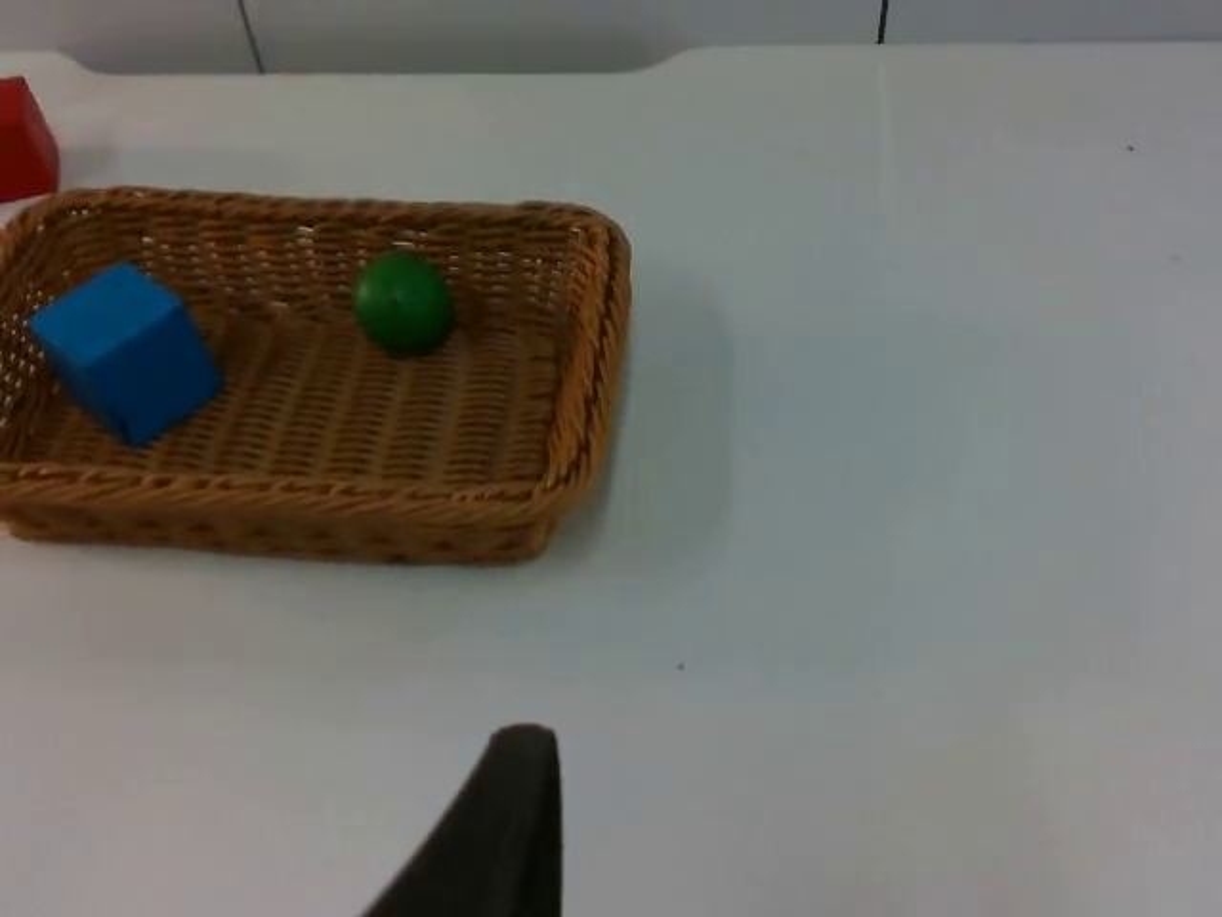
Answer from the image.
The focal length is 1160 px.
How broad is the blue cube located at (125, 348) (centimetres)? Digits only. 6.1
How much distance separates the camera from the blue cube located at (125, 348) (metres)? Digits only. 0.482
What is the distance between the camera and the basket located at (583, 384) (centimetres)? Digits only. 45.3
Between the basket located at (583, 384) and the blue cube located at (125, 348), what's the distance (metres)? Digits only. 0.191
